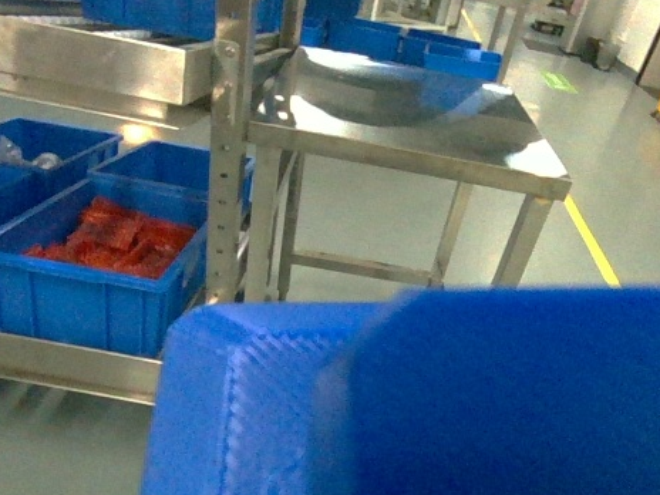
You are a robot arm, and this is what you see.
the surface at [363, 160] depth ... 38.2 inches
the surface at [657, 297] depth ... 2.3 inches
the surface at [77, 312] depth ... 40.6 inches
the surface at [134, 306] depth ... 40.0 inches
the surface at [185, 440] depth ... 3.2 inches
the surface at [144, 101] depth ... 31.1 inches
